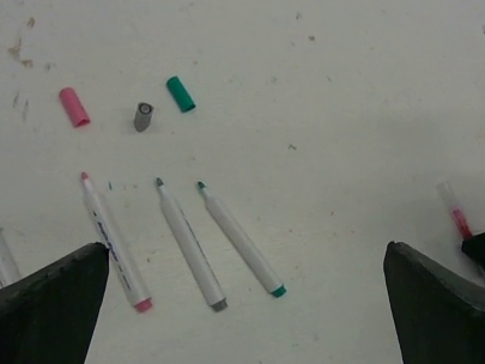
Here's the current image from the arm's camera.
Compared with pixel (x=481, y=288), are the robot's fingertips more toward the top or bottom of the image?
The robot's fingertips are closer to the top edge than pixel (x=481, y=288).
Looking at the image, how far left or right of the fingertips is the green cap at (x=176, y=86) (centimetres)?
It comes to 7.6 cm to the left.
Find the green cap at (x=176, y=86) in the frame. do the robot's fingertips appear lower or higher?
The robot's fingertips are lower in the frame.
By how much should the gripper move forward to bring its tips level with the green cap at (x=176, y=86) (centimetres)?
23.7 cm ahead.
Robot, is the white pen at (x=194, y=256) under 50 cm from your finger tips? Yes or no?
yes
